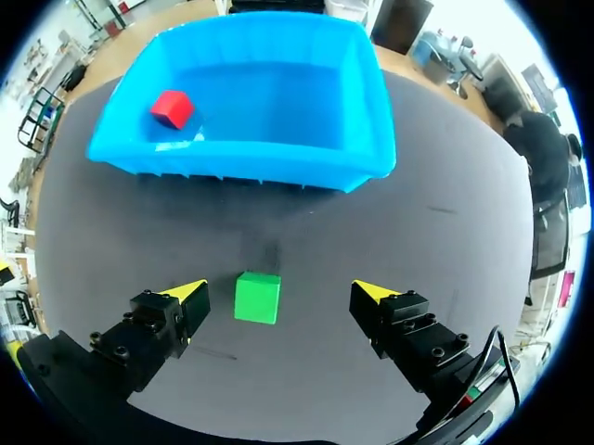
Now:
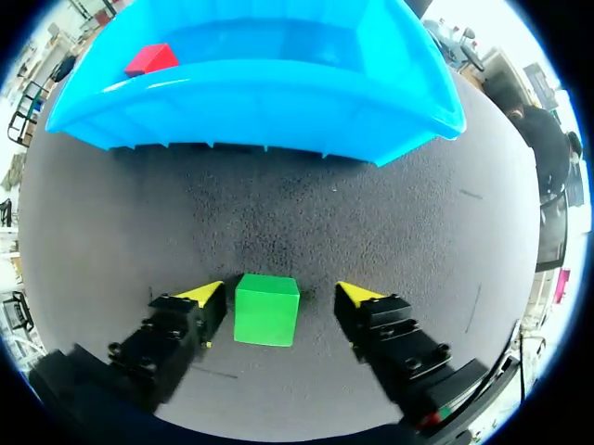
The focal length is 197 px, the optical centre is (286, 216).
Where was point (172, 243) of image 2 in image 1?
[190, 249]
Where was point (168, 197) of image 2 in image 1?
[188, 215]
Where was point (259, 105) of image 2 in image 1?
[251, 158]
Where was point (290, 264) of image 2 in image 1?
[279, 265]
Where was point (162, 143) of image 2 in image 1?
[184, 174]
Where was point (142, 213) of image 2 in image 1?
[167, 226]
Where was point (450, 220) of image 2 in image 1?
[419, 233]
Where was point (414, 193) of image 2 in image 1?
[381, 212]
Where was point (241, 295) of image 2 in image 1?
[241, 285]
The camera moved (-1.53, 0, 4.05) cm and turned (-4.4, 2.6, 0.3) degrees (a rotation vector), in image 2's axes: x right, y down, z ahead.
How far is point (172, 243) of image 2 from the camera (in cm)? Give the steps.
Same point in image 1: (190, 249)
Lens distortion: too large to triangulate
Estimated depth ≈ 11.0 cm
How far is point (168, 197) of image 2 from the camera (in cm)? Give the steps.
Same point in image 1: (188, 215)
Lens distortion: too large to triangulate
Estimated depth ≈ 11.2 cm
